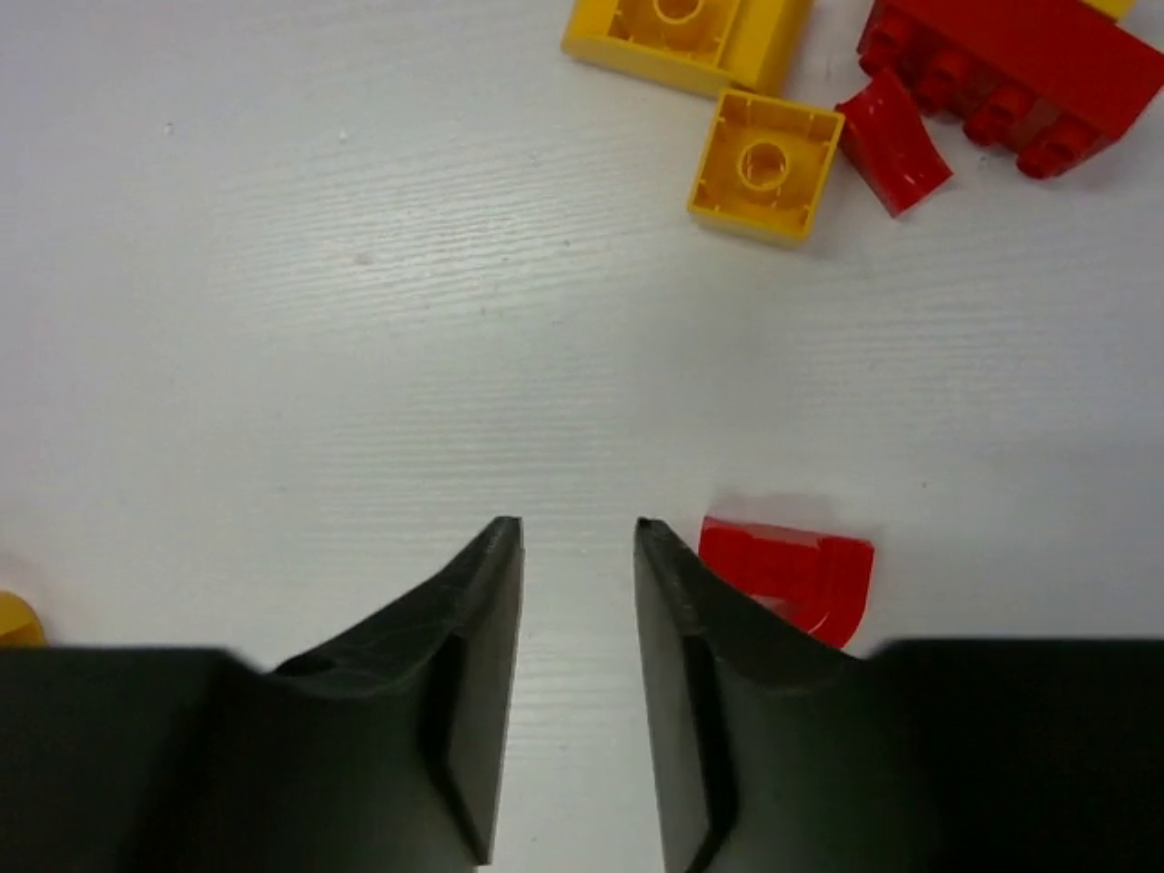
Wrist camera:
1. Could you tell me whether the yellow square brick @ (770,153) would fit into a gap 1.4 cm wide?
no
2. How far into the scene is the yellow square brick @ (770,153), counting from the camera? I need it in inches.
about 7 in
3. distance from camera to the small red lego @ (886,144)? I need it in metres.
about 0.18 m
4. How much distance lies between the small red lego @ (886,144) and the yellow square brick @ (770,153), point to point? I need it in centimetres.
about 3 cm
